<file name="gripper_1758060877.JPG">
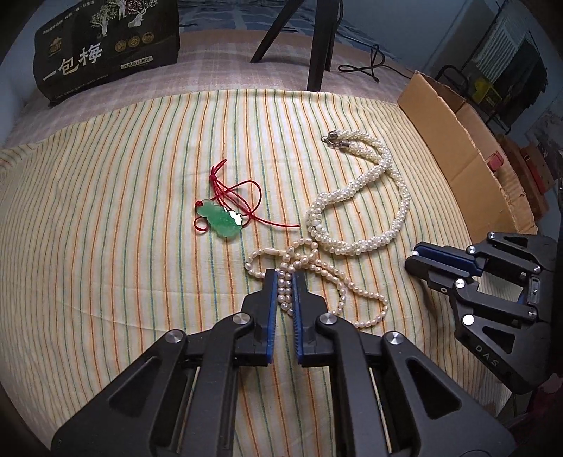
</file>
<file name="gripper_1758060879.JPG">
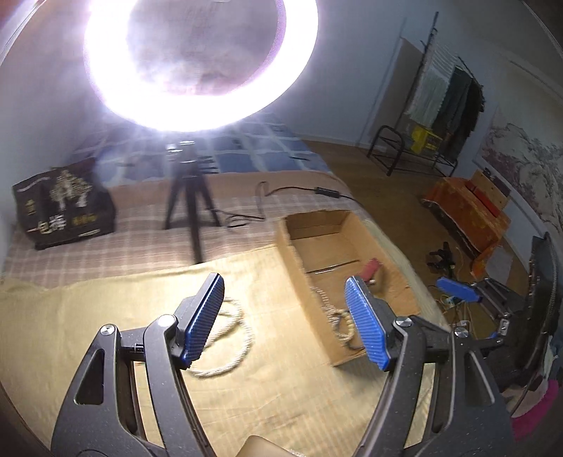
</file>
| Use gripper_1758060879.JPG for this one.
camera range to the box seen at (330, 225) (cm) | 44.8 |
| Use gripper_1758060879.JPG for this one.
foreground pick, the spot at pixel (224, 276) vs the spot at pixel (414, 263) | spot at pixel (224, 276) |
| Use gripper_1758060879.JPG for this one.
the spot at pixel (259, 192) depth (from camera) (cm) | 52.2 |
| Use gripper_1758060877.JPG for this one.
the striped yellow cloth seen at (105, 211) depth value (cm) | 11.3 |
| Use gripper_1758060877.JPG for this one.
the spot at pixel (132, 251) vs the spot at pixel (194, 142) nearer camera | spot at pixel (132, 251) |
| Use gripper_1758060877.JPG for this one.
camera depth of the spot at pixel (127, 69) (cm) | 17.8 |
